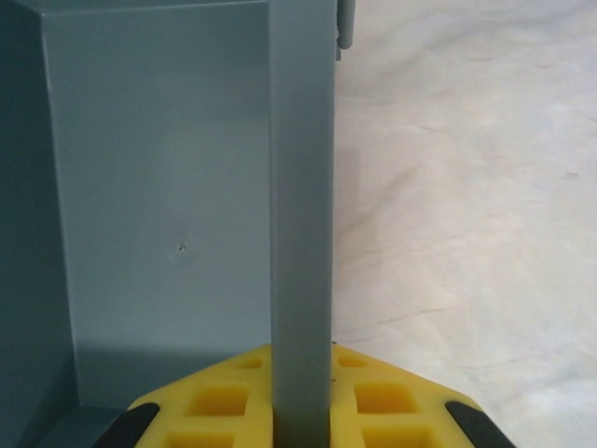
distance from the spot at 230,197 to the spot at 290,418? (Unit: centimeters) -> 12.4
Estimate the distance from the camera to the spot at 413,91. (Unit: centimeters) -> 16.6
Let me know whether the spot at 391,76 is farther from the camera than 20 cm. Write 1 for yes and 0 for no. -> 0
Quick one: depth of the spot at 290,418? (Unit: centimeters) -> 6.2
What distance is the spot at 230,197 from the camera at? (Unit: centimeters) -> 17.3
